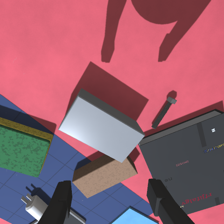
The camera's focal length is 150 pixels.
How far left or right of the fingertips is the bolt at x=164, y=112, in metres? Right by 0.092 metres.
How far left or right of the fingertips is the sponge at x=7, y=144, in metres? Left by 0.142 metres.
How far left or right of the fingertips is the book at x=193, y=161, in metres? Right by 0.152 metres.
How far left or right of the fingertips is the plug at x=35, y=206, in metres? Left by 0.122 metres.
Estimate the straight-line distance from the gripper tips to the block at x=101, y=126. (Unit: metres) About 0.079 metres.
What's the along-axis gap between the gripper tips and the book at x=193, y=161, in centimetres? About 10.7 centimetres.
